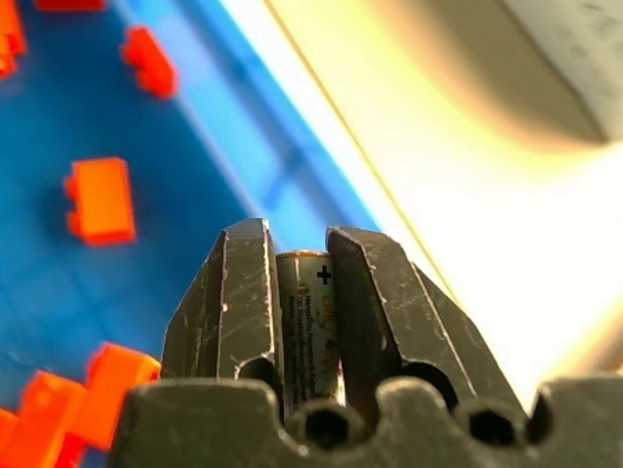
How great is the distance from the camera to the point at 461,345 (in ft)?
0.217

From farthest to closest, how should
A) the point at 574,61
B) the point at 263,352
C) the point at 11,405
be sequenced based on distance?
the point at 574,61 > the point at 11,405 > the point at 263,352

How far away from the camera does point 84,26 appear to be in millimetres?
244

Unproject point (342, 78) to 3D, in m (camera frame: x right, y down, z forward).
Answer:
(0.016, -0.080, 0.280)

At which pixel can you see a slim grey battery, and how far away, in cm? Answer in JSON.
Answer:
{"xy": [306, 315], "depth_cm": 9.0}

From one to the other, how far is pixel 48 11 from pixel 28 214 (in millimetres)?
102

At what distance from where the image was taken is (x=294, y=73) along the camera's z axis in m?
0.272

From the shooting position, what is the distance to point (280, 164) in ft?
0.719

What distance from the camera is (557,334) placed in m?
0.260

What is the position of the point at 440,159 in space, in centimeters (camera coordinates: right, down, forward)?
(6.4, -3.7, 27.9)

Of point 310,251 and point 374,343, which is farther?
point 310,251

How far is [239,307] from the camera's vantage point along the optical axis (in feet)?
0.224

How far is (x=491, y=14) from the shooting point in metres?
0.320

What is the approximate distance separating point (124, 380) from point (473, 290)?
0.527 ft

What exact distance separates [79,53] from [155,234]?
95 millimetres

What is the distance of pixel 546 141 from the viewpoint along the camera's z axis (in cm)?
30.0

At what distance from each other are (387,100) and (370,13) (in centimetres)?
5.6

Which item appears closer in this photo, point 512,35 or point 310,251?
point 310,251
